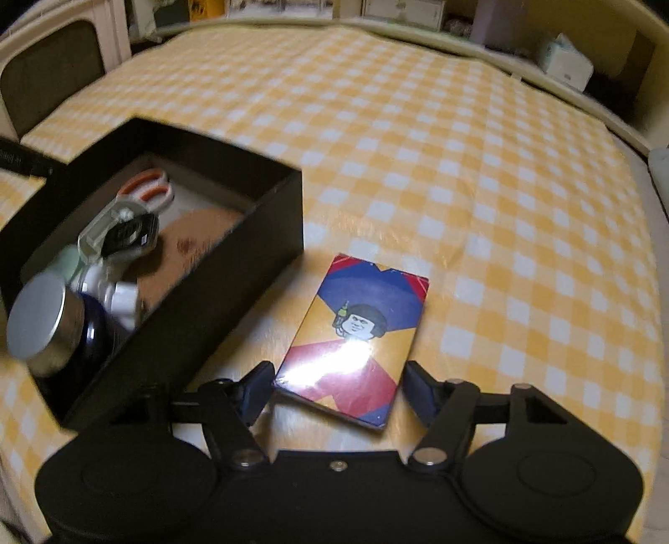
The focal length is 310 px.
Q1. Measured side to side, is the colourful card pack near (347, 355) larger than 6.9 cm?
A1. No.

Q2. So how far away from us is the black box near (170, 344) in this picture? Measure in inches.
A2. 5.0 in.

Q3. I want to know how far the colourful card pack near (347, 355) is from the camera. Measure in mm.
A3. 133 mm.

